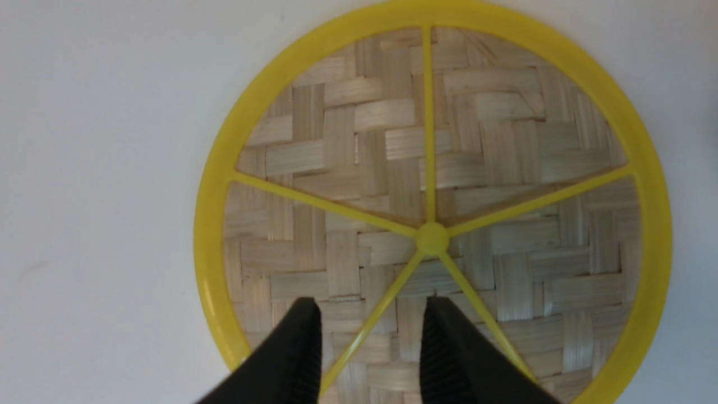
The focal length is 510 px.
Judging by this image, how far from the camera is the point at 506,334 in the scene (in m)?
0.218

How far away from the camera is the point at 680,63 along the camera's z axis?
241 mm

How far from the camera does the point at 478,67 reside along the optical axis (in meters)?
0.230

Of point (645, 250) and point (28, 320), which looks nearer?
point (645, 250)

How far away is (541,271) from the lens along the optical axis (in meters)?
0.219

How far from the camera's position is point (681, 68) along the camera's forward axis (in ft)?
0.791

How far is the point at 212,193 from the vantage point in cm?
24.0

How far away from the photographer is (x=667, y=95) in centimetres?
24.1

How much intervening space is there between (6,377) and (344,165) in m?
0.204

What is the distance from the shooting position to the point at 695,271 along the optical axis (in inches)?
9.38

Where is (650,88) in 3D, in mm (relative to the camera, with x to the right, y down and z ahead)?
(137, -57, 241)

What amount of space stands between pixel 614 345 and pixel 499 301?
0.190 feet

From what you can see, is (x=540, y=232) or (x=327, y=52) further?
(x=327, y=52)

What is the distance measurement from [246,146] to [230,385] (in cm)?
17.3

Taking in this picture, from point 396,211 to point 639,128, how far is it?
4.60 inches

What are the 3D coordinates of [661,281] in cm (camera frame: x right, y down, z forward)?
(13.3, 3.2, 22.6)

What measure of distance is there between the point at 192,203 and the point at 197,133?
0.115ft

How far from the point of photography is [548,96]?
228 mm

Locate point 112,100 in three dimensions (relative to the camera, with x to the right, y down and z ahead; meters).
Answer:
(-0.125, -0.055, 0.256)

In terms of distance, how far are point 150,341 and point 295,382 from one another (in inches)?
7.76

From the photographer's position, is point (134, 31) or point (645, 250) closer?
point (645, 250)
